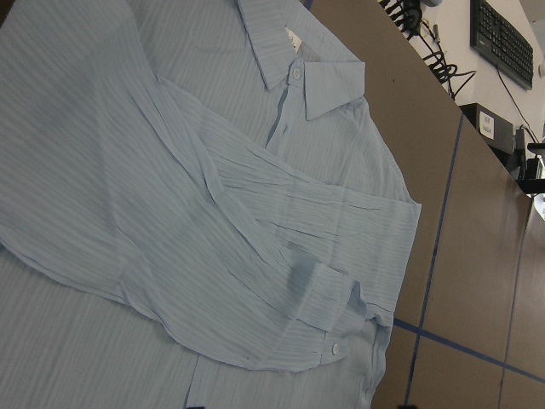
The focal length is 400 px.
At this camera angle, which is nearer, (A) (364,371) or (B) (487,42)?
(A) (364,371)

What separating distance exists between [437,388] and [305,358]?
35.0 centimetres

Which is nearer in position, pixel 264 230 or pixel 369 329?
pixel 264 230

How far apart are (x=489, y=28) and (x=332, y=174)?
86.2 centimetres

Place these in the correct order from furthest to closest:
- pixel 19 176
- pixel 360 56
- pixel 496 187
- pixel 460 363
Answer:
1. pixel 496 187
2. pixel 460 363
3. pixel 360 56
4. pixel 19 176

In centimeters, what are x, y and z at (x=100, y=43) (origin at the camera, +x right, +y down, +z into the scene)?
(-13.1, -12.4, 30.1)

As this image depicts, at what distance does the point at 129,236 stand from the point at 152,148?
0.243 ft

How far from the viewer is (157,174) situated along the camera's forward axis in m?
0.33

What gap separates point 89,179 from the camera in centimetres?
29.4

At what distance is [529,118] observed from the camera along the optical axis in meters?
1.29

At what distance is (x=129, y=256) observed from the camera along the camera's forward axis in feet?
1.03

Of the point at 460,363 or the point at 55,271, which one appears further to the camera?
the point at 460,363

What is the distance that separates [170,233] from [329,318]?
236 mm

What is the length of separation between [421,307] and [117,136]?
523 millimetres

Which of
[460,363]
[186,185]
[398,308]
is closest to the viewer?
[186,185]

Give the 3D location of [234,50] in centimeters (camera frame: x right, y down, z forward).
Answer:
(-3.7, -15.1, 38.4)

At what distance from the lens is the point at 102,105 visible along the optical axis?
301mm

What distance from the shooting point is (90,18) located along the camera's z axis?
0.30m

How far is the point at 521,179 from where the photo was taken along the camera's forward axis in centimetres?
113.4

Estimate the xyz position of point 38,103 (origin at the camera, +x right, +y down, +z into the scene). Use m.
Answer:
(-0.162, -0.071, 0.273)

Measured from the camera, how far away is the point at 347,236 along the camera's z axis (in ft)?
1.64

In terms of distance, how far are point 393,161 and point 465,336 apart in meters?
0.40

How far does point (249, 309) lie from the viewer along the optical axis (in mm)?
392
